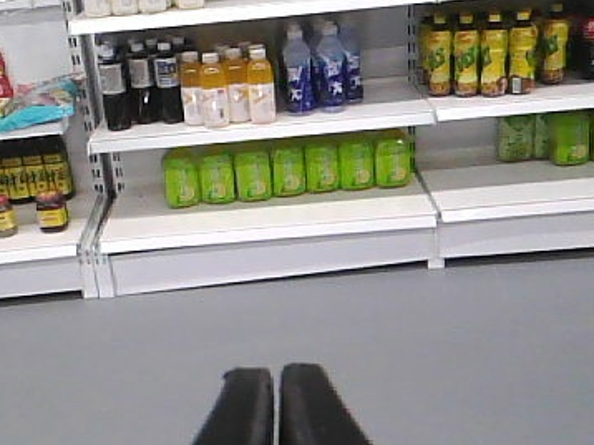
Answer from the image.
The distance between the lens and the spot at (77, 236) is 2.2 metres.
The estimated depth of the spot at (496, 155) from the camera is 2.4 metres.
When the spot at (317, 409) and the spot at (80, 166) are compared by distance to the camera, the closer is the spot at (317, 409).
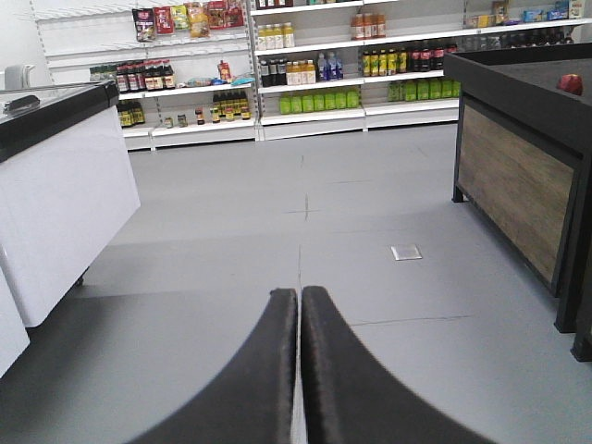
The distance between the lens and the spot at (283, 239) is 2.3 metres.
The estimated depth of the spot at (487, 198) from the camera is 2.0 metres.
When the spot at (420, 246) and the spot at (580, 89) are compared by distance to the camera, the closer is the spot at (580, 89).
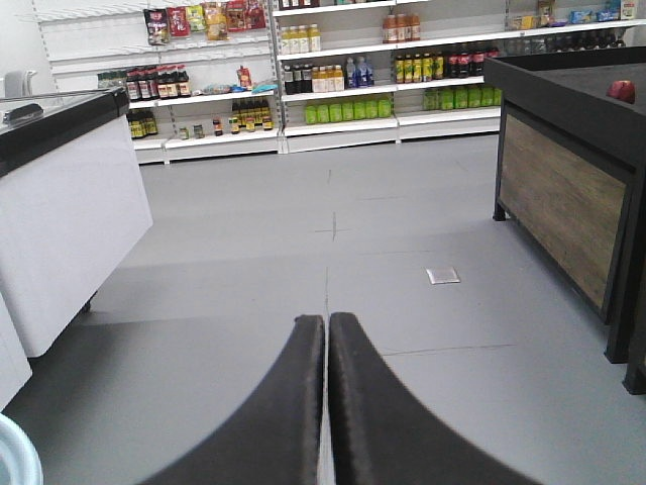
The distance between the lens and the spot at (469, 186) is 2.9 metres.
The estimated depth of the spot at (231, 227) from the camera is 2.7 metres.
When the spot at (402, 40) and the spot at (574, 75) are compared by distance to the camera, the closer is the spot at (574, 75).
